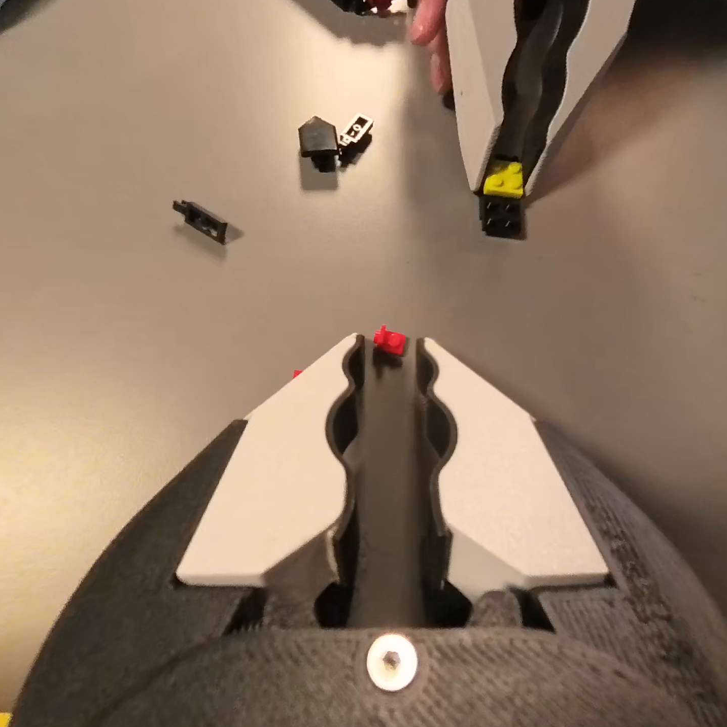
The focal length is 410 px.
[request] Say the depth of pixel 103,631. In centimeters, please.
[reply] 5.8 centimeters
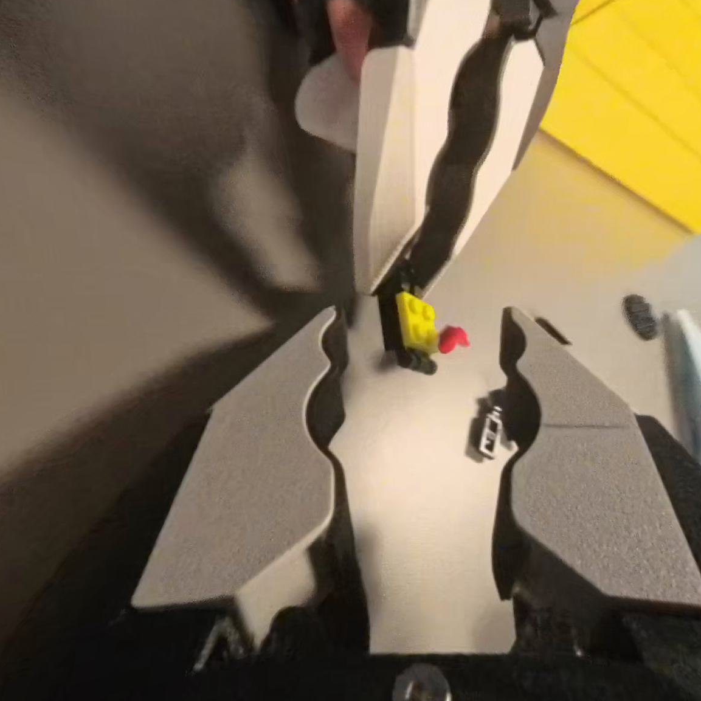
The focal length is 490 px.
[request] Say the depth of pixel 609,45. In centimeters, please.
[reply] 24.9 centimeters
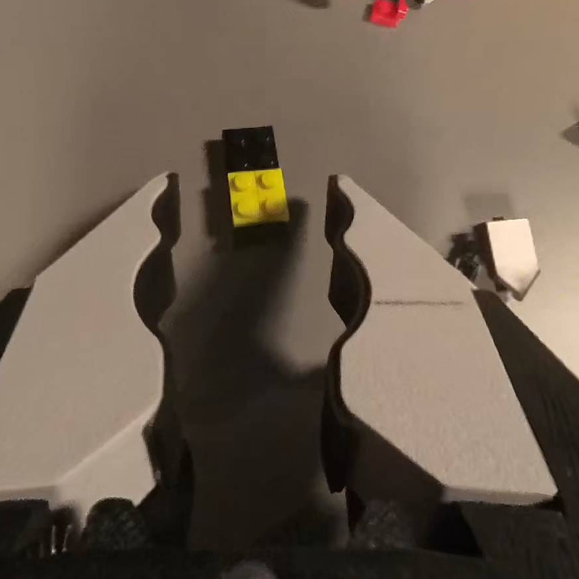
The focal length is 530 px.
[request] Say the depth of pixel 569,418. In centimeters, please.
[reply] 7.6 centimeters
